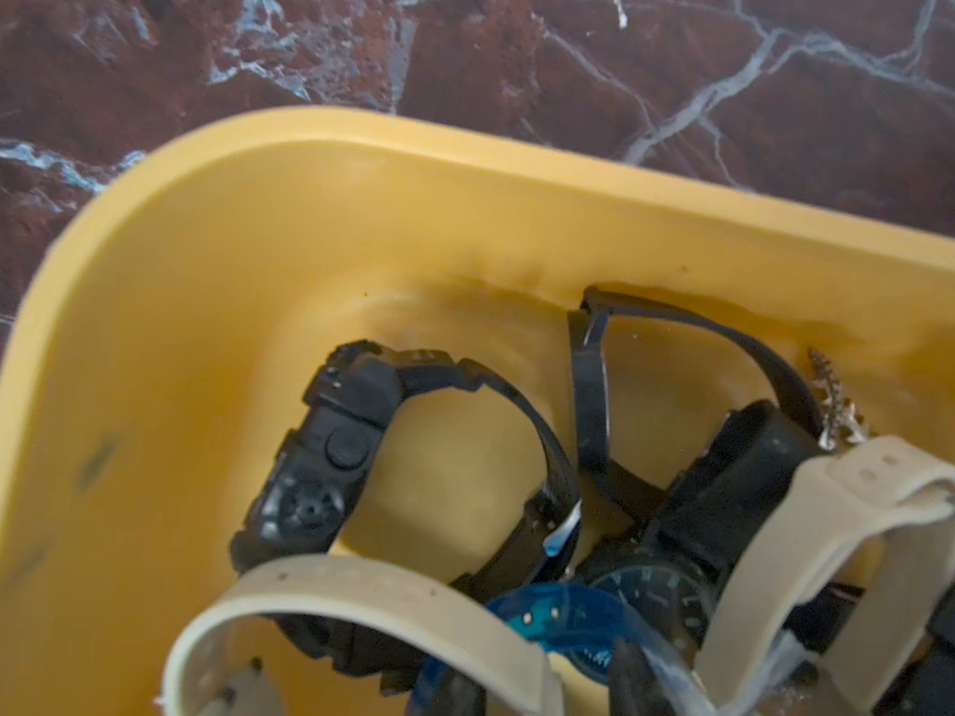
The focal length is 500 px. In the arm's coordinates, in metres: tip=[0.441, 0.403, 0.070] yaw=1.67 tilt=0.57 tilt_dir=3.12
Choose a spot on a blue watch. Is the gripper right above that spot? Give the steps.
Blue watch: pixel (543, 615)
Spot straight below the gripper: (547, 661)
Offset right in the picture ≈ 0.000 m
Offset up in the picture ≈ 0.003 m
Picture right, in the arm's axes = (cos(yaw), sin(yaw)) = (cos(1.67), sin(1.67)) = (-0.099, 0.995)
Picture up, in the arm's axes = (-sin(yaw), cos(yaw)) = (-0.995, -0.099)
Move = offset right · picture right + offset up · picture up = 0.000 · (-0.099, 0.995) + 0.003 · (-0.995, -0.099) = (-0.003, 0.000) m
Target = tip + move = (0.441, 0.403) + (-0.003, 0.000) = (0.438, 0.403) m
Distance to move = √((-0.003)² + 0.000²) = 0.003 m
Lined up (within 0.02 m)? 0.003 < 0.02, so yes
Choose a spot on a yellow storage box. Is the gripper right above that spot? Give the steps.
Yellow storage box: pixel (164, 319)
Spot straight below the gripper: (547, 661)
Offset right in the picture ≈ -0.075 m
Offset up in the picture ≈ 0.060 m
Picture right, in the arm's axes = (cos(yaw), sin(yaw)) = (cos(1.67), sin(1.67)) = (-0.099, 0.995)
Picture up, in the arm's axes = (-sin(yaw), cos(yaw)) = (-0.995, -0.099)
Move = offset right · picture right + offset up · picture up = -0.075 · (-0.099, 0.995) + 0.060 · (-0.995, -0.099) = (-0.052, -0.081) m
Target = tip + move = (0.441, 0.403) + (-0.052, -0.081) = (0.389, 0.322) m
Distance to move = √((-0.052)² + (-0.081)²) = 0.096 m
Lined up (within 0.02 m)? 0.096 ≥ 0.02, so no
